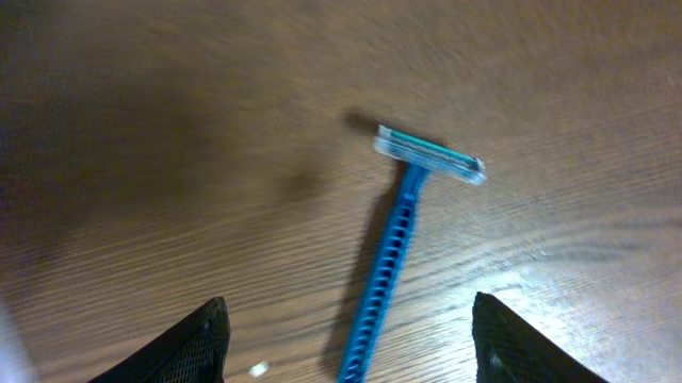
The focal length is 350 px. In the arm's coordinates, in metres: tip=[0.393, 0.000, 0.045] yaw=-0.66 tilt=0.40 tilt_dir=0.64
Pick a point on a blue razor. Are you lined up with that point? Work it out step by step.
Blue razor: at (429, 157)
Going straight down, the gripper lands at: (323, 262)
Offset right in the picture: about 0.046 m
Offset up in the picture: about 0.046 m
Picture right, in the arm's axes = (cos(yaw), sin(yaw)) = (cos(-0.66), sin(-0.66)) = (0.790, -0.613)
Picture up, in the arm's axes = (-sin(yaw), cos(yaw)) = (0.613, 0.790)
Move = offset right * picture right + offset up * picture up = 0.046 * (0.790, -0.613) + 0.046 * (0.613, 0.790) = (0.065, 0.008) m
Target = tip + move = (0.393, 0.000) + (0.065, 0.008) = (0.458, 0.008) m
Distance to move = sqrt(0.065^2 + 0.008^2) = 0.065 m
Lined up (within 0.02 m)? 0.065 >= 0.02, so no
